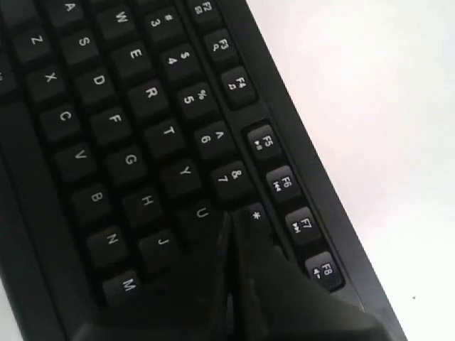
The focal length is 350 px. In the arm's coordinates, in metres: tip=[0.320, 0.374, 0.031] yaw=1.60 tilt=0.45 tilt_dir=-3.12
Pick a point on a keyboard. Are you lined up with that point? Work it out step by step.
Keyboard: pixel (143, 133)
Spot straight below the gripper: (229, 243)
Error right in the picture: about -0.038 m
Error up in the picture: about 0.044 m
Picture right, in the arm's axes = (cos(yaw), sin(yaw)) = (cos(1.60), sin(1.60)) = (-0.029, 1.000)
Picture up, in the arm's axes = (-sin(yaw), cos(yaw)) = (-1.000, -0.029)
Move = error right * picture right + error up * picture up = -0.038 * (-0.029, 1.000) + 0.044 * (-1.000, -0.029) = (-0.043, -0.039) m
New position = tip + move = (0.320, 0.374) + (-0.043, -0.039) = (0.277, 0.335) m
Distance to move = sqrt((-0.043)^2 + (-0.039)^2) = 0.058 m
Lined up (within 0.02 m)? 0.058 >= 0.02, so no
